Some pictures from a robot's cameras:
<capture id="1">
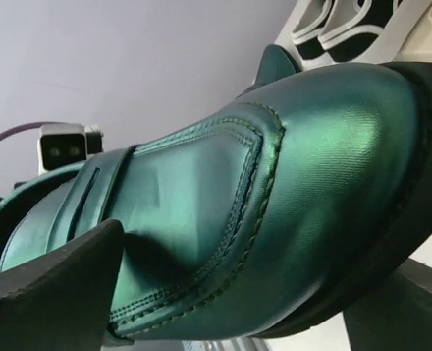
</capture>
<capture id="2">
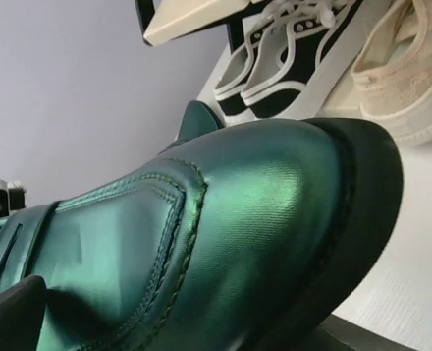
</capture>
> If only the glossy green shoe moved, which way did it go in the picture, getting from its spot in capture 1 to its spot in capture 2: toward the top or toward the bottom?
toward the bottom
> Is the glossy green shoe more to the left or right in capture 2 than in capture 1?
left
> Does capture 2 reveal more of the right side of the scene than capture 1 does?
yes
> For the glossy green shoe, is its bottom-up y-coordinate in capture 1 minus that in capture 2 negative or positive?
positive
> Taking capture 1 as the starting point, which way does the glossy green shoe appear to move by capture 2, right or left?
left
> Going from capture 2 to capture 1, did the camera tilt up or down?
down
